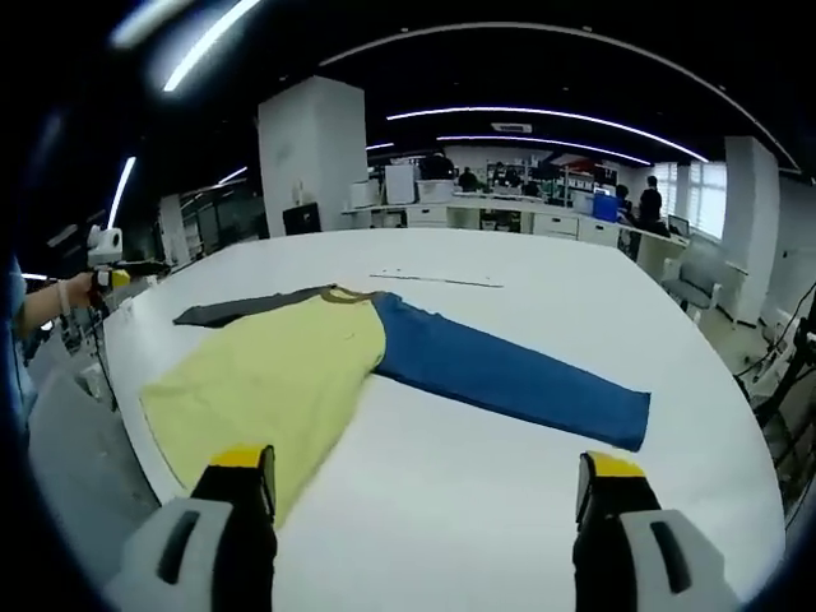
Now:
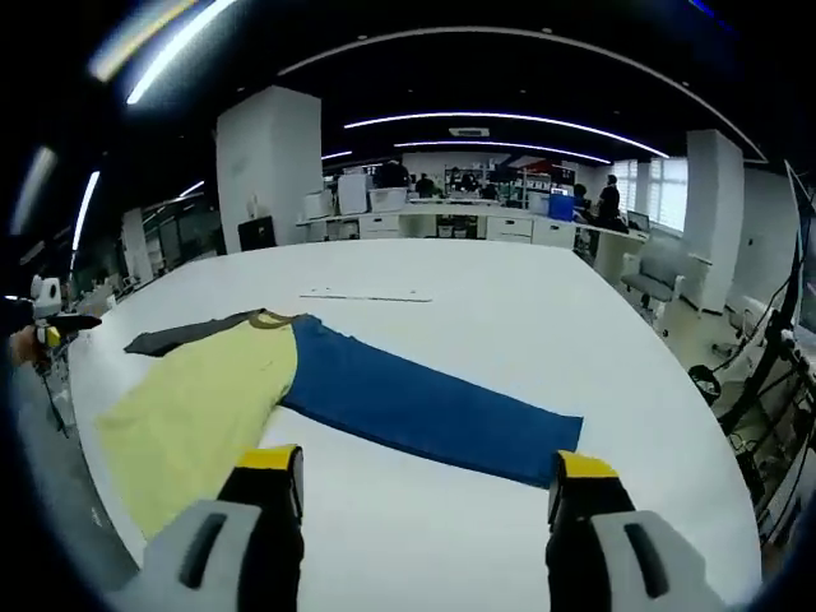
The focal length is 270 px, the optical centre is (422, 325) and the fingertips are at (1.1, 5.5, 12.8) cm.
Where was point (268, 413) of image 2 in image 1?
[361, 380]
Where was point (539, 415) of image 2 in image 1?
[615, 389]
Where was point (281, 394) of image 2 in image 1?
[374, 363]
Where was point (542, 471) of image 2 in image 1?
[624, 435]
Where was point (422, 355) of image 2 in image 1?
[508, 333]
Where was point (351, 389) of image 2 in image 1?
[447, 359]
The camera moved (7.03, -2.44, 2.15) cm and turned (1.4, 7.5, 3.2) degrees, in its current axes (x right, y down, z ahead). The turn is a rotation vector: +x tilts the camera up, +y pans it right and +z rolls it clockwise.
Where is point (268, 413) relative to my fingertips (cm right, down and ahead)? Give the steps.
Match in image 1: (361, 380)
Lens distortion: too large to triangulate
Depth by eye: about 25.3 cm
Right of the camera: about -17.1 cm
Down from the camera: about 9.8 cm
Offset = (right, down, depth) - fingertips = (-17.1, 9.8, 25.3) - (1.1, 5.5, 12.8) = (-18.2, 4.3, 12.5) cm
Between the fingers? no
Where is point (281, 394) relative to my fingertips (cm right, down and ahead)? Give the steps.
Match in image 1: (374, 363)
Lens distortion: too large to triangulate
Depth by eye: about 27.8 cm
Right of the camera: about -16.5 cm
Down from the camera: about 8.1 cm
Offset = (right, down, depth) - fingertips = (-16.5, 8.1, 27.8) - (1.1, 5.5, 12.8) = (-17.6, 2.6, 15.0) cm
Between the fingers? no
